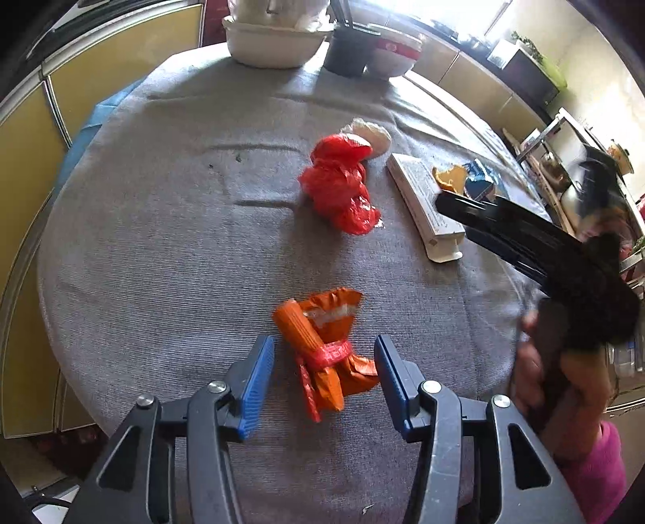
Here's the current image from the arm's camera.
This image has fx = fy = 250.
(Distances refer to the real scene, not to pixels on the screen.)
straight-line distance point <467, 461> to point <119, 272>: 33 centimetres
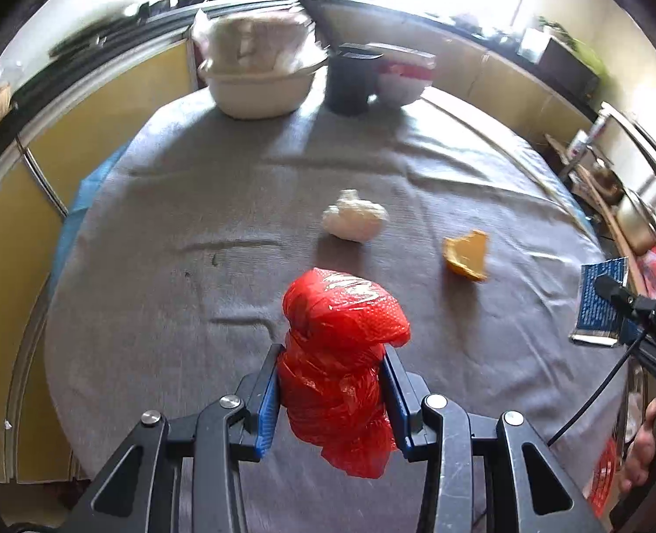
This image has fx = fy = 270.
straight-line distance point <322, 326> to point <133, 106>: 56 centimetres
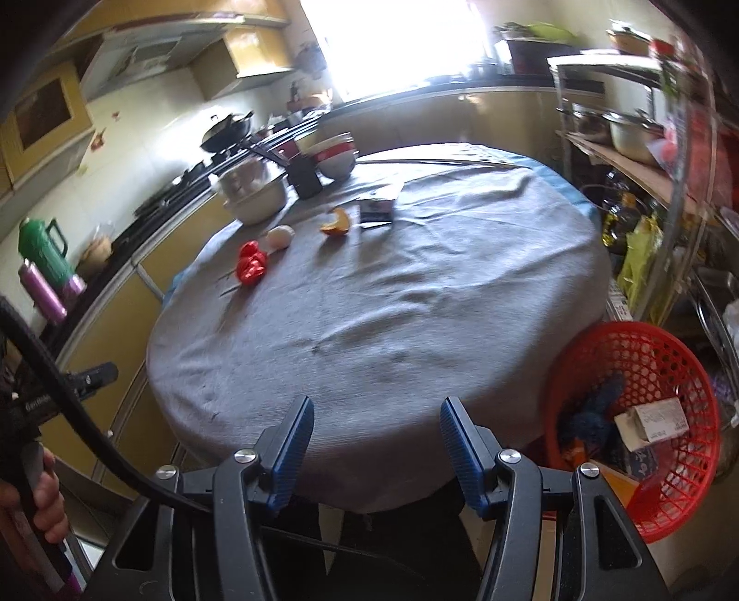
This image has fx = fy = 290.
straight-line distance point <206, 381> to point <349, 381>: 19 centimetres
